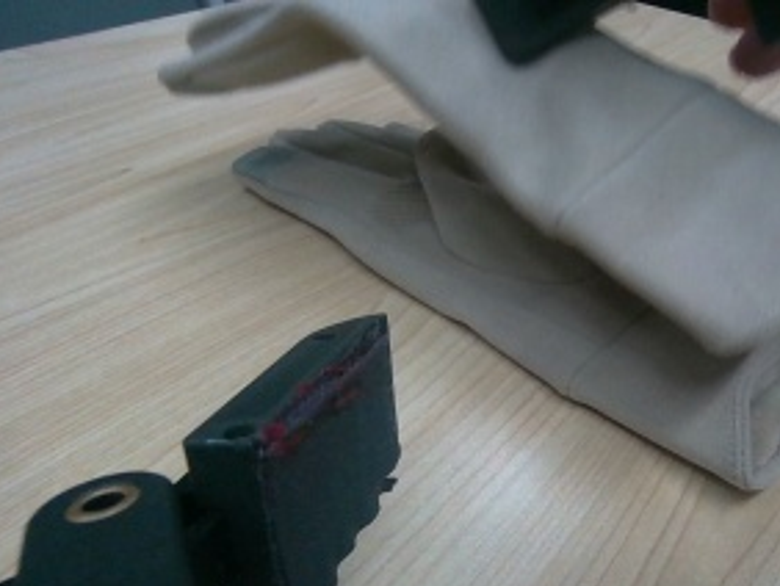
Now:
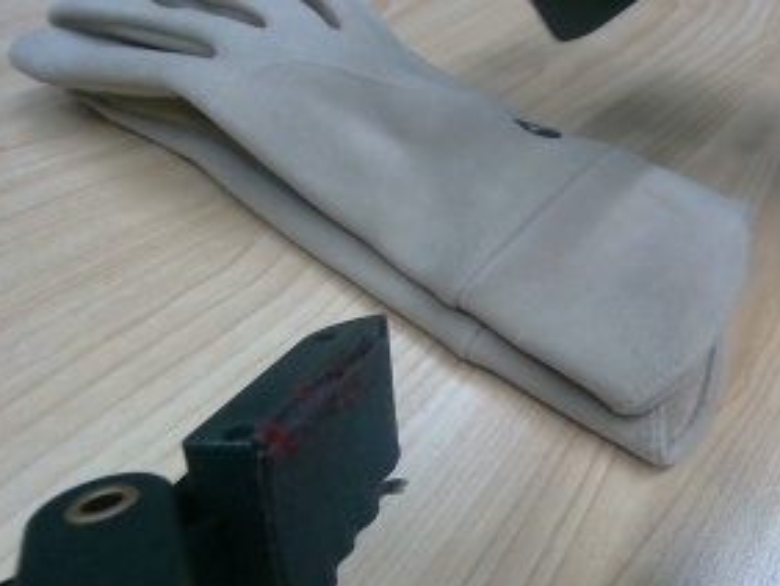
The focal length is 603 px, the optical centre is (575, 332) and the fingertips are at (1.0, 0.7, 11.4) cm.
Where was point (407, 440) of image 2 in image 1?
[514, 473]
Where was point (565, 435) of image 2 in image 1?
[659, 467]
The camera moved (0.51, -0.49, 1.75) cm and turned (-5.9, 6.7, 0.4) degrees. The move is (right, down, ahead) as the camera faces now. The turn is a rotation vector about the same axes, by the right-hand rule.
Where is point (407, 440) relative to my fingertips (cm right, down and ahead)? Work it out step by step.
In image 1: (514, 473)
Lens distortion: small
With the camera's turn undone = (514, 473) rotated by (5.9, -6.7, -0.4) degrees = (444, 411)
Disparity in x = 444 - 407 = 37 px
Pixels from centre = 444 - 575 = -131 px
Depth = (focal length × move right - pixels from centre × move ahead) / disparity = (603 × 0.51 - (-131) × 1.75) / 37 = (307.53 - (-229.25)) / 37 = 536.78 / 37 = 14.5 cm
Right of the camera = (x - centre x) × depth / focal length = (407 - 575) × 14.5 / 603 = -4.0 cm
Down from the camera = (y - centre y) × depth / focal length = (440 - 332) × 14.5 / 603 = 2.6 cm
Offset = (right, down, depth) - fingertips = (-4.0, 2.6, 14.5) - (1.0, 0.7, 11.4) = (-5.0, 1.9, 3.1) cm
Between the fingers? no
